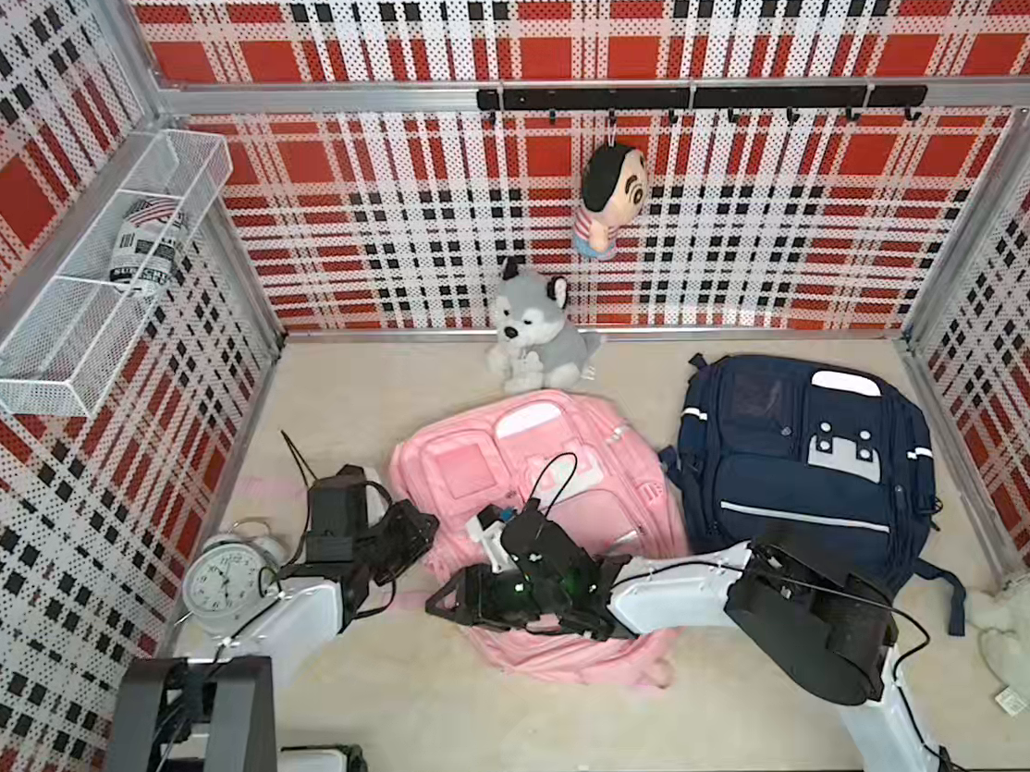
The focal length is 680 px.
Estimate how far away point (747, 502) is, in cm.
95.5
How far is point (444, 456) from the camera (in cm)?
97.8
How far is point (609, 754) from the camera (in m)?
0.799
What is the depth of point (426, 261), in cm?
117.4
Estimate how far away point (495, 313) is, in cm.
104.1
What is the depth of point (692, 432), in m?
1.060
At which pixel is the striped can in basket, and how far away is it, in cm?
(147, 250), 74.6 cm
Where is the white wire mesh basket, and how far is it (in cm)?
(64, 358), 69.5 cm
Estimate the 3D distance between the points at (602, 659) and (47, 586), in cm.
62.2
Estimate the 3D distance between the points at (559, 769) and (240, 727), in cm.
45.6
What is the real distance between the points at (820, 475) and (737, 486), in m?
0.132
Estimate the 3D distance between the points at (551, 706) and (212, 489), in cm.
64.7
